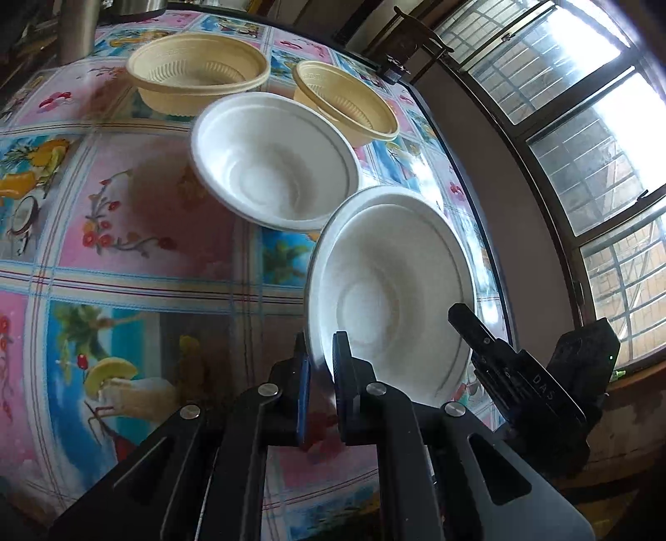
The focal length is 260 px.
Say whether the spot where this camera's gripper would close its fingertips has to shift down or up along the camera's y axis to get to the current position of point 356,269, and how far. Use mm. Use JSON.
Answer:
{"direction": "up", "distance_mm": 38}

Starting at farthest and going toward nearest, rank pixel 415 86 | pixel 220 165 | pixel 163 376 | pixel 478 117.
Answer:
1. pixel 415 86
2. pixel 478 117
3. pixel 220 165
4. pixel 163 376

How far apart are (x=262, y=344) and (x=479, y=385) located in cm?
27.0

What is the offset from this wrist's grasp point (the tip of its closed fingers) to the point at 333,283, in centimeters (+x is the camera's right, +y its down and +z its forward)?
(0.9, -2.8, 3.7)

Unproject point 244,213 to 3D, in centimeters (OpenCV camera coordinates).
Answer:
(-4.0, -3.1, 13.0)

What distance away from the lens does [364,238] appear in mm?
171

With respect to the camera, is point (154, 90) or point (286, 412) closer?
point (286, 412)

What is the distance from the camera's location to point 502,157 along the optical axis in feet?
2.98

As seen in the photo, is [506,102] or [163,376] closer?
[163,376]

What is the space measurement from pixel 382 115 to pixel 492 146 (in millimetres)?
1090

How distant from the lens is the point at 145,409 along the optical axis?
4.14 inches

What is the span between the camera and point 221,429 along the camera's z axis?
6.4 centimetres

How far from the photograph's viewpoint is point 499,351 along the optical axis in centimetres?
14.5

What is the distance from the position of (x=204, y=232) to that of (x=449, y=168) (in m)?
0.45

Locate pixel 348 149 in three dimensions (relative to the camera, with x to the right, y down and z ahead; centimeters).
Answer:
(2.3, -10.3, 19.5)

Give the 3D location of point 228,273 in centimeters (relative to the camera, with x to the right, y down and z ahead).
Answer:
(-6.0, 0.0, 16.0)

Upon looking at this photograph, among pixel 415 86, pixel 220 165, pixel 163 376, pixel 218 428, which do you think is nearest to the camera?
pixel 218 428

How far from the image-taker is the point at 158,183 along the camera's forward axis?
153mm

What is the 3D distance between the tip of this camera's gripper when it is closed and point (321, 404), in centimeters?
6.2

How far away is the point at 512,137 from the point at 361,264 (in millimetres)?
1321

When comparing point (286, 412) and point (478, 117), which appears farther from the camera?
point (478, 117)

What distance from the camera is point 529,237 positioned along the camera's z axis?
0.86m

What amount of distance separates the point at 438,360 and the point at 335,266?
0.11 meters

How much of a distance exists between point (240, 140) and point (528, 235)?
1.21 metres

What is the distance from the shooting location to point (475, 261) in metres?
0.33

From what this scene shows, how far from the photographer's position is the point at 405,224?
178 millimetres

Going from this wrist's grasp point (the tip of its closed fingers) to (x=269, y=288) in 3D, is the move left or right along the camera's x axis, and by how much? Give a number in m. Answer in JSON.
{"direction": "left", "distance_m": 0.034}
